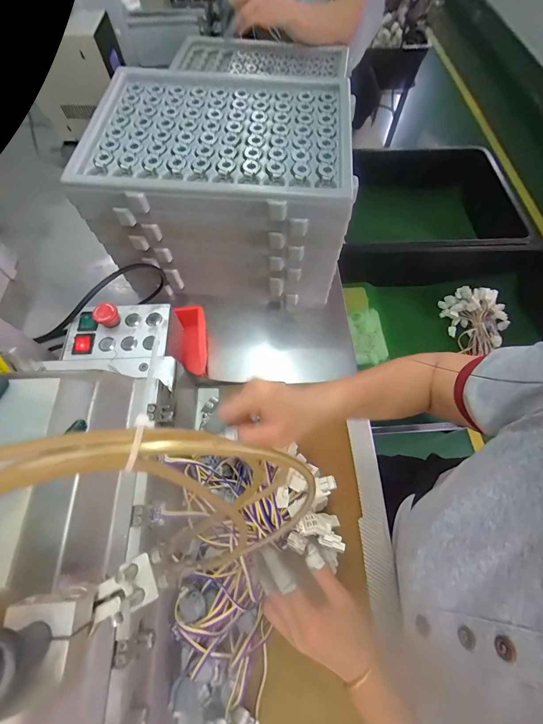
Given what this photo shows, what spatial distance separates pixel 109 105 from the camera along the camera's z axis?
19.22 inches

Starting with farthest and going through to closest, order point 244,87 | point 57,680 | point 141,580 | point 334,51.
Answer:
point 334,51 > point 244,87 > point 141,580 > point 57,680

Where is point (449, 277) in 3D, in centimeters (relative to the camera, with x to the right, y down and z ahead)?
(53.4, -25.4, 90.0)

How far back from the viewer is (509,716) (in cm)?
18.1

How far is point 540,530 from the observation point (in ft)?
0.637

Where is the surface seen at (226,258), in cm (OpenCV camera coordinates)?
(-7.7, -17.6, 51.3)

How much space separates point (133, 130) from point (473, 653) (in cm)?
70.8

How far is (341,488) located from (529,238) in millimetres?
911

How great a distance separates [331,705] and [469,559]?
29.6cm

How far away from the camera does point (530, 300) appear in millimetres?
949

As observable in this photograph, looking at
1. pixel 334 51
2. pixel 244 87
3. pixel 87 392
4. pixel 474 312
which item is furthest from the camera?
pixel 474 312

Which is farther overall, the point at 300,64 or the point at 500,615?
the point at 300,64

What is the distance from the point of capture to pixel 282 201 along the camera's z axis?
0.399 meters

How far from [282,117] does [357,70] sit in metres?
0.890

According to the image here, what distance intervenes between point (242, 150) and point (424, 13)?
4.845 ft

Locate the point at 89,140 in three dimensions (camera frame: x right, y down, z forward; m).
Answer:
(-0.276, -0.335, 0.454)

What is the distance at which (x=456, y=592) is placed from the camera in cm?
22.5

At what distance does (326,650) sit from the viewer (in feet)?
0.915

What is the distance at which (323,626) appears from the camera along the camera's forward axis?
283 millimetres

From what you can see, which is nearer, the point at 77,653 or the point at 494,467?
the point at 77,653

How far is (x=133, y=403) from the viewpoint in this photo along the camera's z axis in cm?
29.2

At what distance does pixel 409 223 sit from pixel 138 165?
3.975 ft

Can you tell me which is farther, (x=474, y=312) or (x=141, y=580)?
(x=474, y=312)
